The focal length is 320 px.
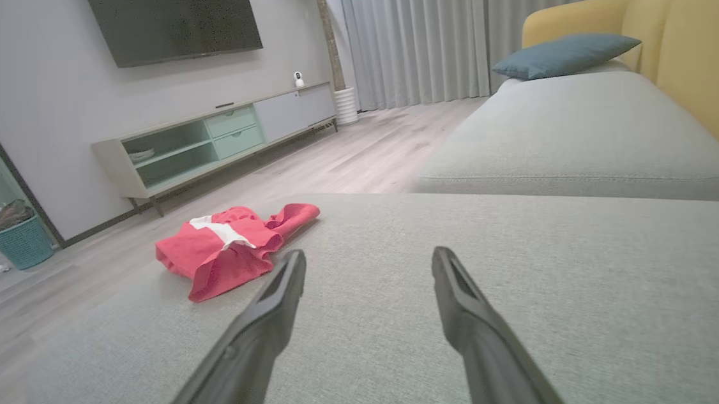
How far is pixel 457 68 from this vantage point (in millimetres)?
3635

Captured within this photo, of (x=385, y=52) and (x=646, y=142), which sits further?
(x=385, y=52)

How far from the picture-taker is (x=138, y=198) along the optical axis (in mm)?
2079

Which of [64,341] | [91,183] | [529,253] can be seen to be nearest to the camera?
[529,253]

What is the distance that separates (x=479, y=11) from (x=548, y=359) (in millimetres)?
3876

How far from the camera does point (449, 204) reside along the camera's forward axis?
0.425 metres

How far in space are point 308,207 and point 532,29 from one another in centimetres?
278.5

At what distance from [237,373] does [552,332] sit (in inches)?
8.26

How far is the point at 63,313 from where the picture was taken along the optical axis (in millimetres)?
1110

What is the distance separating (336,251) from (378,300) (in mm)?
108

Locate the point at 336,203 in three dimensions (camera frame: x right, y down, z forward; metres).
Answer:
(-0.039, 0.004, 0.524)

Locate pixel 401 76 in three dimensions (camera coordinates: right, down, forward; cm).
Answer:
(52.1, -152.7, 400.5)

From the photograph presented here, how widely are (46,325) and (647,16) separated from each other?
2662 mm

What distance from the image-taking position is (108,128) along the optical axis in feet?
6.497

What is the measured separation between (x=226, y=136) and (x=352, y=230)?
2.214m

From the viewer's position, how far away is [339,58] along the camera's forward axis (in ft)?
12.178

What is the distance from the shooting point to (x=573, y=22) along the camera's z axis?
7.455 feet

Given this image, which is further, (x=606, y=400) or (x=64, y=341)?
(x=64, y=341)

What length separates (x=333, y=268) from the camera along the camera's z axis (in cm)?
32.7

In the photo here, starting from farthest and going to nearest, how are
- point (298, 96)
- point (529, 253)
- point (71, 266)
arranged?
point (298, 96) > point (71, 266) > point (529, 253)

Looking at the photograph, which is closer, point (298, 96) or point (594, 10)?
point (594, 10)

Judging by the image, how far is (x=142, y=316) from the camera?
34.7cm

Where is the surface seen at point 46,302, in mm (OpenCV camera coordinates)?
(-1292, 411, 1225)
